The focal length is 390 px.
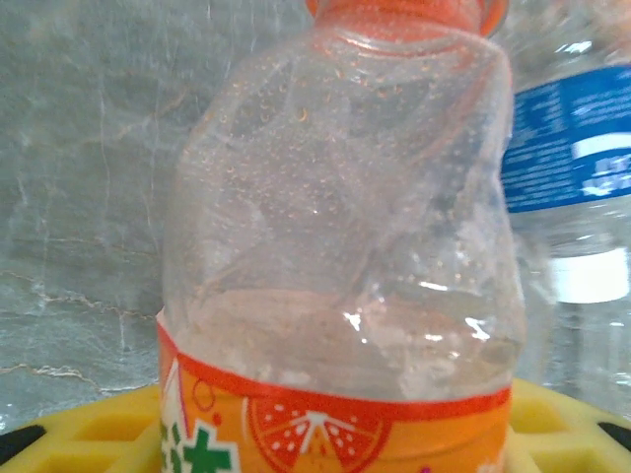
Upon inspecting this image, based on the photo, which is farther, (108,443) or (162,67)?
(162,67)

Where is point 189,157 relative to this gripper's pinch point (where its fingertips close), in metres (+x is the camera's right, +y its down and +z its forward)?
(-0.049, -0.066, 0.059)

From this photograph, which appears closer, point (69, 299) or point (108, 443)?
point (108, 443)

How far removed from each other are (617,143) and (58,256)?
0.20 meters

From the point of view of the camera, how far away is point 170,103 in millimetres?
154

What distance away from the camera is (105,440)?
6.2cm

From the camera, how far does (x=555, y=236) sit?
0.510 feet

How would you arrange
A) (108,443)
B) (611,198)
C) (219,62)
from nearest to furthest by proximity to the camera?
(108,443) < (611,198) < (219,62)

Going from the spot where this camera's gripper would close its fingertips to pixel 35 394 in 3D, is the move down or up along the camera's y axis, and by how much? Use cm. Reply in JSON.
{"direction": "down", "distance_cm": 2.2}

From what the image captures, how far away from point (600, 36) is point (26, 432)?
196mm

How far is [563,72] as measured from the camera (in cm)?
14.1

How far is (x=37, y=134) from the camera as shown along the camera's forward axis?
14.2 centimetres

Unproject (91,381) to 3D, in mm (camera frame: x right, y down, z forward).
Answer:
(-82, 54, 144)

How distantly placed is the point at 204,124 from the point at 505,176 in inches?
4.87

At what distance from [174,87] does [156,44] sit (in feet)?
0.06

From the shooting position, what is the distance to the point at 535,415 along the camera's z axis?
64 millimetres

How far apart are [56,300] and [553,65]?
0.20 metres

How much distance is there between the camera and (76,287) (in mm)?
144

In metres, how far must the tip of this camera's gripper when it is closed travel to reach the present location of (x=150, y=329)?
0.09

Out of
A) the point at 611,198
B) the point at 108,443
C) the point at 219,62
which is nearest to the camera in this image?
the point at 108,443

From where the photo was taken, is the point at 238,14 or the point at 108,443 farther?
the point at 238,14

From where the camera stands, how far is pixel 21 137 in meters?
0.14

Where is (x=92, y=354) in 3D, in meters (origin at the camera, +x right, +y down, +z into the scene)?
(-0.082, 0.044, 0.144)

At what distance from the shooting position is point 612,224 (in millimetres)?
155

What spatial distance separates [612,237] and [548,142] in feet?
0.17

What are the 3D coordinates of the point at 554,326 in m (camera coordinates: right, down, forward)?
(0.128, 0.047, 0.202)

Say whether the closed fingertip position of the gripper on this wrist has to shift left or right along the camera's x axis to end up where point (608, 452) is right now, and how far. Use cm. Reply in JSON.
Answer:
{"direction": "right", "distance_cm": 4.1}
